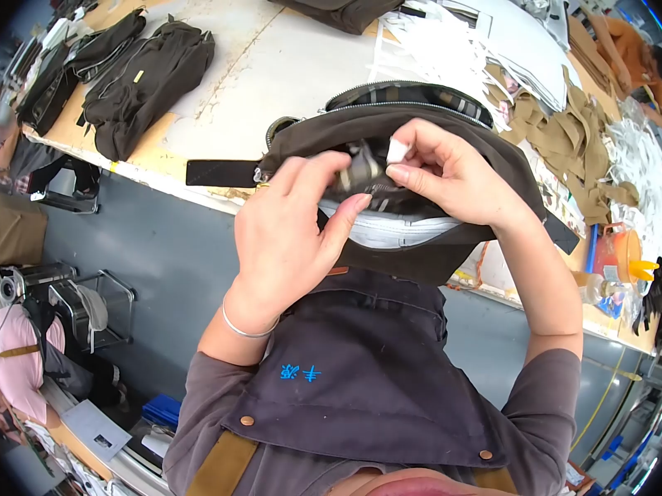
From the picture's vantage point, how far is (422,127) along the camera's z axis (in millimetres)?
182

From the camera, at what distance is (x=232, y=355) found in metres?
0.254

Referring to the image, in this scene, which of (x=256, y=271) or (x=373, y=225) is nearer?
(x=256, y=271)

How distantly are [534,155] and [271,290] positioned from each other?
1.722 feet

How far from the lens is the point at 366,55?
36.0cm

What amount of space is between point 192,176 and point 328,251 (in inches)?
4.72

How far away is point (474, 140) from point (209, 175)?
0.226 metres

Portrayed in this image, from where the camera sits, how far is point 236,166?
7.13 inches

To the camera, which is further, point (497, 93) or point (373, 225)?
point (497, 93)

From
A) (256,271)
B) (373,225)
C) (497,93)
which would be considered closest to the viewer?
(256,271)

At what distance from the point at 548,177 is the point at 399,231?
410mm

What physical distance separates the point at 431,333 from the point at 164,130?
1.878 feet

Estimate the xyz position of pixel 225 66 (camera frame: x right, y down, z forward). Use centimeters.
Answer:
(-19.6, -33.3, 35.1)

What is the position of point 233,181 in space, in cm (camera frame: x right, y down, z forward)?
(-7.7, -5.2, 18.5)

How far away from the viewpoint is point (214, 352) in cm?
25.7

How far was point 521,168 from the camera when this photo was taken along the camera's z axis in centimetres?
19.8

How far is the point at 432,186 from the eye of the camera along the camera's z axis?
0.193 metres

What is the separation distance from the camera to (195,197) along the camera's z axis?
38.5 cm

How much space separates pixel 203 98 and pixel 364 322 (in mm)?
445

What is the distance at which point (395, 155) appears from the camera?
0.205 metres

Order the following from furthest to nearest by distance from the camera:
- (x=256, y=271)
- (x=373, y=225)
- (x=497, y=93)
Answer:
(x=497, y=93), (x=373, y=225), (x=256, y=271)

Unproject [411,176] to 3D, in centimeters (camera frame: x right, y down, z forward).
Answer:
(6.8, -6.0, 20.2)

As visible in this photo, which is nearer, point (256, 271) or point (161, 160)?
point (256, 271)
